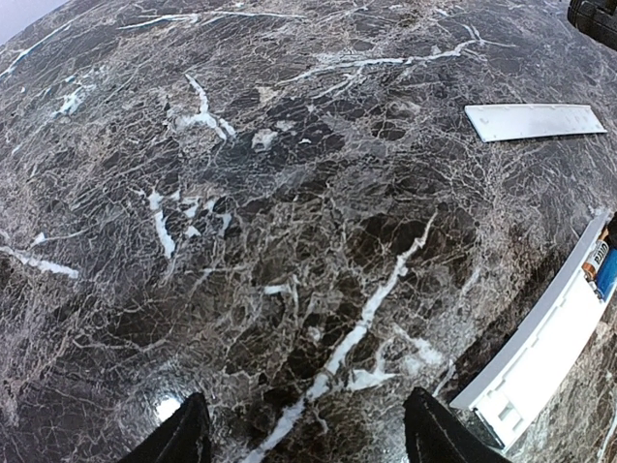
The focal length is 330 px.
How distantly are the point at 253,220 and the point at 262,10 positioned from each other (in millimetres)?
193

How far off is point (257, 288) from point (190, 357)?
0.140ft

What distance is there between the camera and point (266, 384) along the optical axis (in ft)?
0.416

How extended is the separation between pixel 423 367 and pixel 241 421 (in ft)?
0.264

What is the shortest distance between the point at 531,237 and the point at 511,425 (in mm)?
102

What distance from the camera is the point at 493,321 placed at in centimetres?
13.8

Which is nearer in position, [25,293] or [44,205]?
[25,293]

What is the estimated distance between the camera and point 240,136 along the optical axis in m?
0.176

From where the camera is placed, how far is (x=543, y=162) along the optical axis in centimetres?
17.8

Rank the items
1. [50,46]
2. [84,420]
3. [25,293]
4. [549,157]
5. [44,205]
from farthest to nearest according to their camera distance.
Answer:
[50,46] > [549,157] > [44,205] > [25,293] > [84,420]

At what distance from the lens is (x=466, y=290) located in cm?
14.4

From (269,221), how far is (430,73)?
155 mm

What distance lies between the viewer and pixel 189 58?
0.671 ft

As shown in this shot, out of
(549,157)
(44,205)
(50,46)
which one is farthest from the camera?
(50,46)

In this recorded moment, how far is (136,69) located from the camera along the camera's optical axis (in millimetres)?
202

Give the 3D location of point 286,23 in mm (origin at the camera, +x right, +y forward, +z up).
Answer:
(-16, 222, 160)

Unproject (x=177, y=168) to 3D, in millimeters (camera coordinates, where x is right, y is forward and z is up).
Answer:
(-70, 167, 34)

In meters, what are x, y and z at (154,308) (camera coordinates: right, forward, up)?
(-0.070, 0.137, -0.035)

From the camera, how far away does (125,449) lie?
0.361 ft

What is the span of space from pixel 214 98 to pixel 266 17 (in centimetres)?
9.9

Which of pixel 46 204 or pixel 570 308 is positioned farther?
pixel 46 204

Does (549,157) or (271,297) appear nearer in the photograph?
(271,297)

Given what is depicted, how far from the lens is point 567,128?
191 mm
